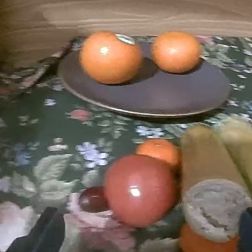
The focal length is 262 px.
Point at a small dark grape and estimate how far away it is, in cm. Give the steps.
Pixel: (93, 200)
Edge pixels: (88, 187), (95, 212)
Apparent span = √((95 − 88)² + (212 − 187)²) = 26 px
Physical span ≈ 1.8 cm
Distance from the camera = focal length × physical span ÷ apparent span = 262 × 1.8 ÷ 26 = 18.1 cm
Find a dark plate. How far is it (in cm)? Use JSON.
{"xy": [187, 96], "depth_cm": 28.9}
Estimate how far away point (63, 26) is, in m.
0.355
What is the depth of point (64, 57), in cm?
32.4
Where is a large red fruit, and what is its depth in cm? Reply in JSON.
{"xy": [140, 189], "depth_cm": 15.0}
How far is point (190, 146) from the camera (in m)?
0.184
